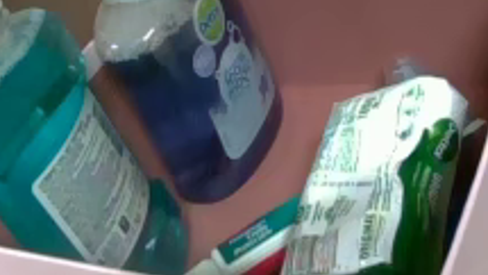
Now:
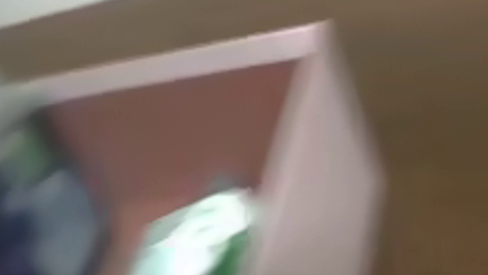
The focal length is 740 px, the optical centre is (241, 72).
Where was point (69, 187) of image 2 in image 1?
[248, 59]
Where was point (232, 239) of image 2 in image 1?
[436, 126]
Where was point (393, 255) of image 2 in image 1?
out of view
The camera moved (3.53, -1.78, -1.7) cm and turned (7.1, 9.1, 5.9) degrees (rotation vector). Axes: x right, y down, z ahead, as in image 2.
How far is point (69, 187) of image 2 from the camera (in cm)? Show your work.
Match in image 1: (248, 59)
Lens distortion: small
With the camera's turn undone = (248, 59) rotated by (-7.1, -9.1, -5.9) degrees = (133, 157)
Parallax in x = 133 − 69 = 64 px
Pixels from centre = 133 − 241 = -108 px
Depth = (focal length × move right − pixels from centre × move ahead) ÷ parallax = (740 × 3.53 − (-108) × (-1.7)) ÷ 64 = (2612.2 − 183.6) ÷ 64 = 2428.6 ÷ 64 = 37.9 cm
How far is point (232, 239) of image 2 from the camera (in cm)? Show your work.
Match in image 1: (436, 126)
Lens distortion: small
With the camera's turn undone = (436, 126) rotated by (-7.1, -9.1, -5.9) degrees = (326, 202)
Parallax in x = 326 − 232 = 94 px
Pixels from centre = 326 − 241 = 85 px
Depth = (focal length × move right − pixels from centre × move ahead) ÷ parallax = (740 × 3.53 − 85 × (-1.7)) ÷ 94 = (2612.2 − (-144.5)) ÷ 94 = 2756.7 ÷ 94 = 29.3 cm
